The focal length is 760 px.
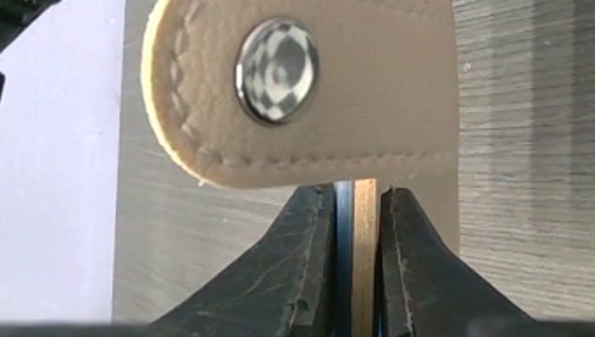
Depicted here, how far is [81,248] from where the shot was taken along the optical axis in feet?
2.697

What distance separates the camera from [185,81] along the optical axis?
0.069 meters

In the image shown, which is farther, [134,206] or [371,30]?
[134,206]

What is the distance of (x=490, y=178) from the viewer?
300 mm

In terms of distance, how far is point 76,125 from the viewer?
81.2 centimetres

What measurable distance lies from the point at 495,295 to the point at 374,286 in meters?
0.022

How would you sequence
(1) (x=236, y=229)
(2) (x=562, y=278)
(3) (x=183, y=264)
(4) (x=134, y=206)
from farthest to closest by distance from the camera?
(4) (x=134, y=206), (3) (x=183, y=264), (1) (x=236, y=229), (2) (x=562, y=278)

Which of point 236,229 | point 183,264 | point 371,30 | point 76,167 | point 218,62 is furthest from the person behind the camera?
point 76,167

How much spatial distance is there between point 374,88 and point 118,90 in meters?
0.767

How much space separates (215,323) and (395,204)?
0.053 m

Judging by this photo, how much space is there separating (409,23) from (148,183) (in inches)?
23.63

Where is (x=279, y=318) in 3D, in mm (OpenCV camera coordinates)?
(-2, 16, 84)

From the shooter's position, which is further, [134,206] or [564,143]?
[134,206]

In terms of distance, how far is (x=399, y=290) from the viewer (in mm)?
94

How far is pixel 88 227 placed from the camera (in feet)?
2.706

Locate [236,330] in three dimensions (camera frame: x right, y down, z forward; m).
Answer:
(-0.006, 0.017, 0.081)

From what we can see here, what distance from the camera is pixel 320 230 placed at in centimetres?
11.6

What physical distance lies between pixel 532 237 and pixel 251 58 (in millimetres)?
227

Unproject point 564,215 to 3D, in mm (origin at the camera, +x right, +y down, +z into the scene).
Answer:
(96, 17, 266)

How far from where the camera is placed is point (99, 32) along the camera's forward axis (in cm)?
81.8

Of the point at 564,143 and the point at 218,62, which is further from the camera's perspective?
the point at 564,143

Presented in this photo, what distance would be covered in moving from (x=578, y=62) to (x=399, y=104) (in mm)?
186

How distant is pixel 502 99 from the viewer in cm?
29.3
